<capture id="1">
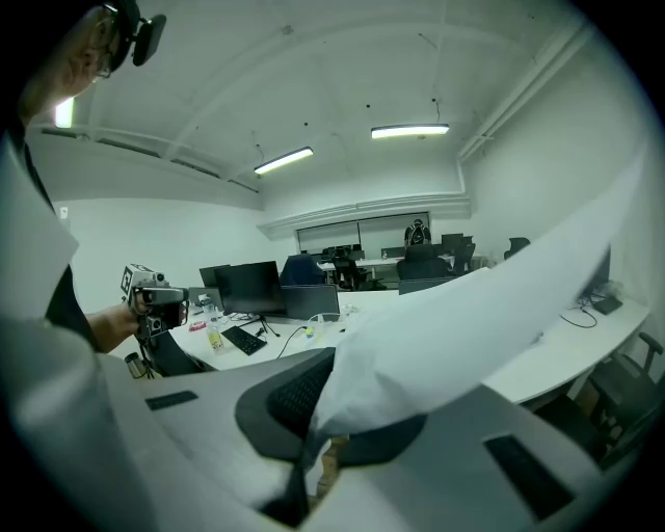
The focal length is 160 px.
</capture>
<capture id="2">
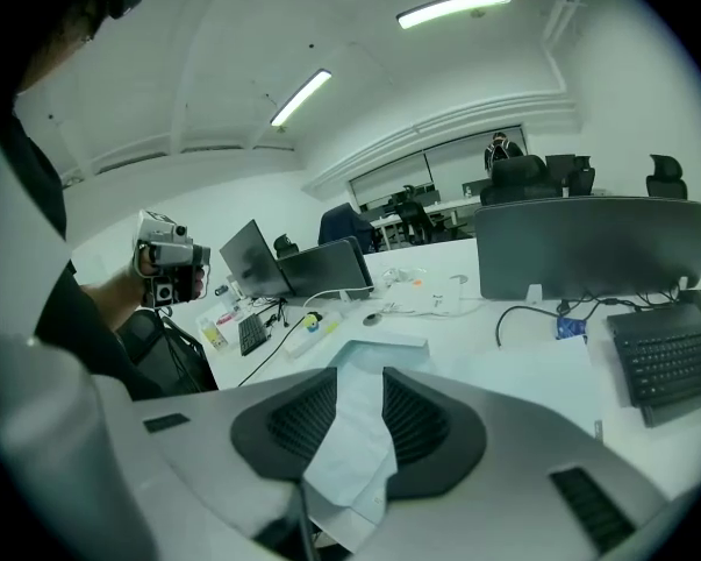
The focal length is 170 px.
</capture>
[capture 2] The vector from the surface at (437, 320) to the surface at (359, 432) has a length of 1 ft.
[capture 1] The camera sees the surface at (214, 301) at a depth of 5 ft.
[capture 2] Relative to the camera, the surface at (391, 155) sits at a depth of 9 ft.
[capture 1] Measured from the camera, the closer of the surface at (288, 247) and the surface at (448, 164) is the surface at (448, 164).
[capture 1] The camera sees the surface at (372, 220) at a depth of 13 ft.
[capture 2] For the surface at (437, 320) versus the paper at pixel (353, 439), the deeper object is the surface at (437, 320).
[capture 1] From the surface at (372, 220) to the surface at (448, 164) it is 7 ft.
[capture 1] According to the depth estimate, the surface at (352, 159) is 11 ft from the camera.
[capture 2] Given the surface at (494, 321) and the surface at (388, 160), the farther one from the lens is the surface at (388, 160).
